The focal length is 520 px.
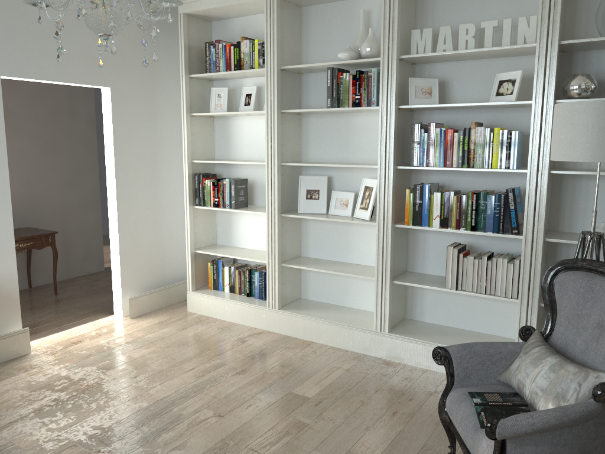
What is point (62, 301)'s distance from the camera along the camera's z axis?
204 inches

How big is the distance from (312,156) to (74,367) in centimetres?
240

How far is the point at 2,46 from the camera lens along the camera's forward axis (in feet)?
11.9

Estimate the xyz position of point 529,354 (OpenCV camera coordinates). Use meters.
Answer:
(1.01, 0.57, 2.34)

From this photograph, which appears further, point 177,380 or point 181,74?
point 181,74

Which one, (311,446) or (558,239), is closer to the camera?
(311,446)

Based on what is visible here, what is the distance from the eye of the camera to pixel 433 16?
367 cm

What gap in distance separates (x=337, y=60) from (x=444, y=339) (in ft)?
7.42

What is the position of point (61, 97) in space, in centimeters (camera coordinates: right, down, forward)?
(-264, -142, 575)

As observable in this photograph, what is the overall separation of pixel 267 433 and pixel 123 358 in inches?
58.5

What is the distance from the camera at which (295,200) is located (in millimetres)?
4412

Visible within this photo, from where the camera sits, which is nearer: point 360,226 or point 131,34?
point 360,226

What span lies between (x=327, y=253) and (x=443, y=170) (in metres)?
1.21

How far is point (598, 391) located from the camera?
1.92m

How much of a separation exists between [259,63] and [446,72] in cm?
152

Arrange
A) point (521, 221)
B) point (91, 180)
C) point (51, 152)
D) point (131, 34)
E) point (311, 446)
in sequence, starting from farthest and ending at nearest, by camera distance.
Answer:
point (91, 180)
point (51, 152)
point (131, 34)
point (521, 221)
point (311, 446)

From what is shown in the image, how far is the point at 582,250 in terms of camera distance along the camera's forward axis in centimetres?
263

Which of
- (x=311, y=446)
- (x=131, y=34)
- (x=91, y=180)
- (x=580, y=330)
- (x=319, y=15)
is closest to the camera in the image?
(x=580, y=330)

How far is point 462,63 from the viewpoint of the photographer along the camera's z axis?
3.61m

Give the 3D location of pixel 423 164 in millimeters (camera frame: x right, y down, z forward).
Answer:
(819, -427, 3552)

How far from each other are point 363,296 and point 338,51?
1959 mm

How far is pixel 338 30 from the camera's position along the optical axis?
408 cm

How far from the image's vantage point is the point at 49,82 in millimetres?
4016
